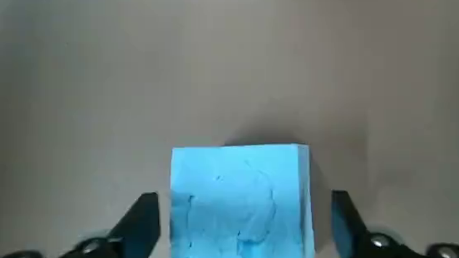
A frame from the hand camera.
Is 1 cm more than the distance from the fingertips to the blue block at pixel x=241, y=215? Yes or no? no
